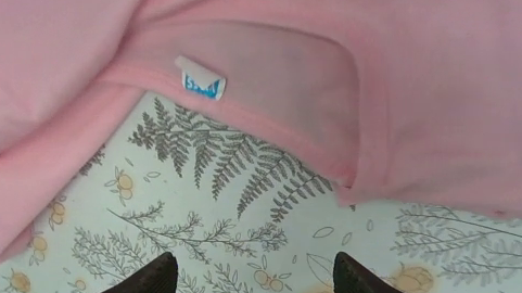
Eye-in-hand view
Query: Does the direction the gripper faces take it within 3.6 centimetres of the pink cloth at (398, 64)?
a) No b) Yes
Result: a
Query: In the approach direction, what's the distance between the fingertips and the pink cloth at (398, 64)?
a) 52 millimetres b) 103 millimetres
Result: b
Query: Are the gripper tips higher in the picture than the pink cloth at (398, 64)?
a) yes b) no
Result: b
